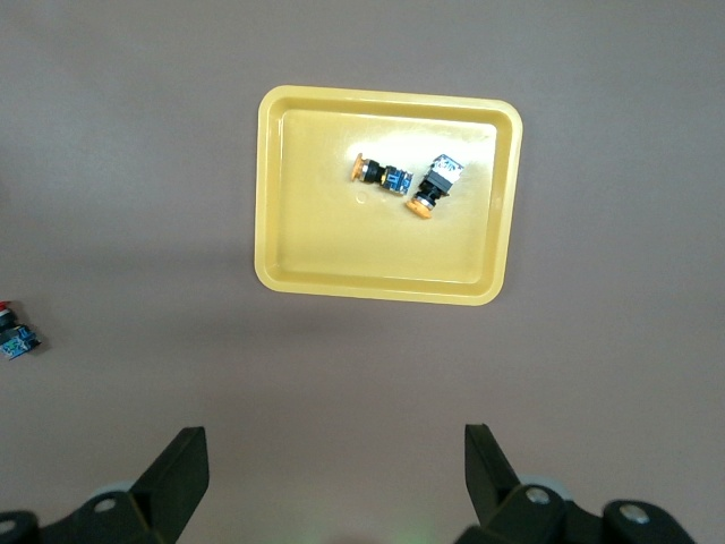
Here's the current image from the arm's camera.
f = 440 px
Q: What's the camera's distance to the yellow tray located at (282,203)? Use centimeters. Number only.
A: 59.6
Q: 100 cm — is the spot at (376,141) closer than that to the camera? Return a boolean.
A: True
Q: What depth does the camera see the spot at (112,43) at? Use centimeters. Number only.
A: 56.3
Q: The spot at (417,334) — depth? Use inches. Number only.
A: 24.5
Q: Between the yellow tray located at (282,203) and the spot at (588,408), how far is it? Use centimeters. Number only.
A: 52.9
